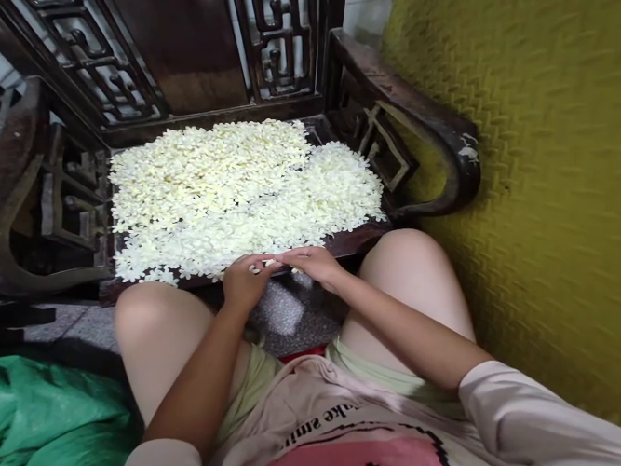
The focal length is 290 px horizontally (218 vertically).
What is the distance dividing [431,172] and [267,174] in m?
0.317

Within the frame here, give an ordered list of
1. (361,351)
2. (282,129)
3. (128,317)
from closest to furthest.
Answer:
(128,317) → (361,351) → (282,129)

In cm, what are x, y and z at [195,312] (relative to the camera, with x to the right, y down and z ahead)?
(-16.6, 15.1, 40.9)

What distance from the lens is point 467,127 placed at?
390mm

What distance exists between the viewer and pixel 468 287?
506mm

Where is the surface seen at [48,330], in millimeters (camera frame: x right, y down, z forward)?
(-763, 377, 789)

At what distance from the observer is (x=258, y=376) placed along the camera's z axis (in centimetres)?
39.1

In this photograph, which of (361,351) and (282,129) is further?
(282,129)

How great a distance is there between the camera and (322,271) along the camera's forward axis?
424 mm

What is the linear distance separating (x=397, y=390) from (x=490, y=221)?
30.3cm

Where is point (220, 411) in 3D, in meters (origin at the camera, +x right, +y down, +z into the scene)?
(-0.102, 0.267, 0.328)

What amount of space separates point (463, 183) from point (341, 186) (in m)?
0.238

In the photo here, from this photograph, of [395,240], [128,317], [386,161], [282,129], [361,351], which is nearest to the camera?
[128,317]

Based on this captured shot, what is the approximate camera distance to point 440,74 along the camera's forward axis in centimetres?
45.1

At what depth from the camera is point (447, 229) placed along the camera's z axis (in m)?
0.516

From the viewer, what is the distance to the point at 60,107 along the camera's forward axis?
0.515 meters

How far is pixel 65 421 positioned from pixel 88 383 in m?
0.077

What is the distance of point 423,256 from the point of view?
0.440 metres

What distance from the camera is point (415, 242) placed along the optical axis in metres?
0.457

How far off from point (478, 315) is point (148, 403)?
499 mm

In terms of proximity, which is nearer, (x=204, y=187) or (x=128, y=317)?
(x=128, y=317)

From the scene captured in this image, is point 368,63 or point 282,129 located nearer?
point 368,63

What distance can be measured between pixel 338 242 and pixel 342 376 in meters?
0.296
